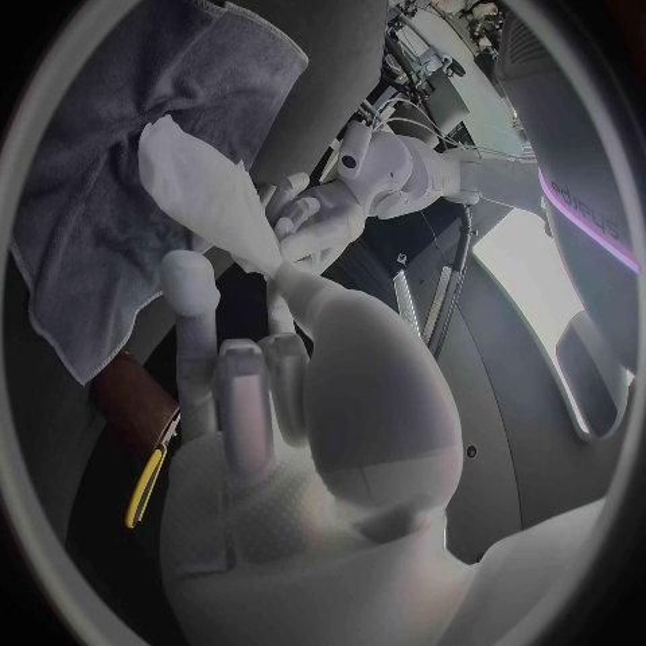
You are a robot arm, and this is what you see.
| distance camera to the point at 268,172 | 12.9in. |
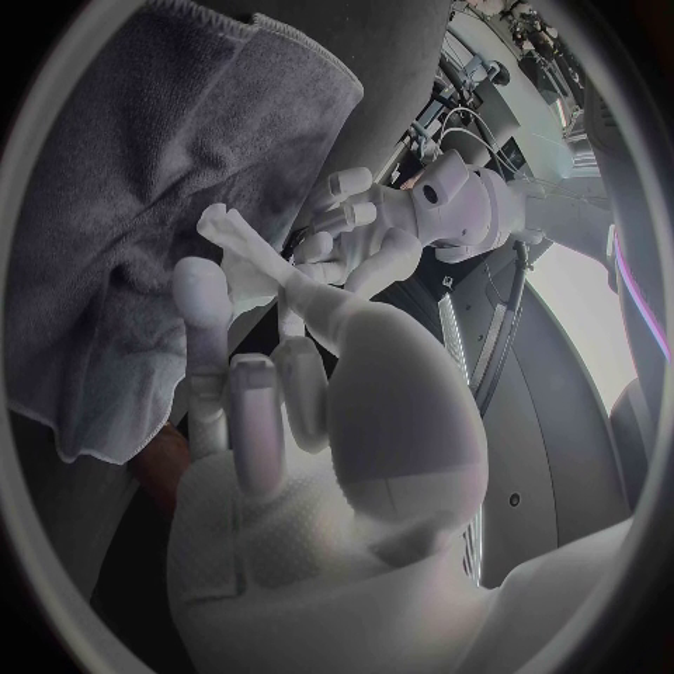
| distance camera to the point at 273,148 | 4.4in. |
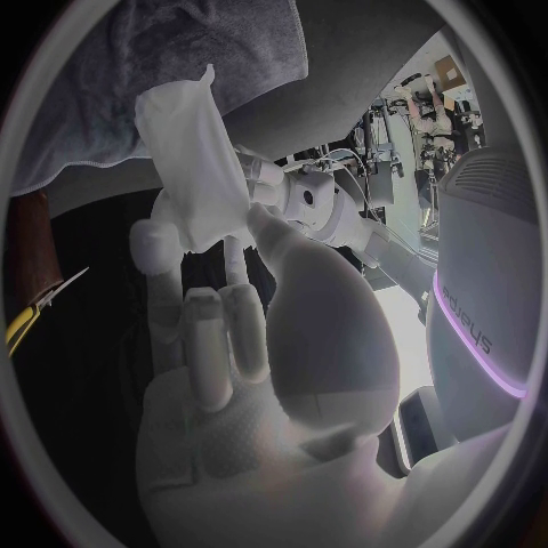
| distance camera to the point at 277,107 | 9.4in. |
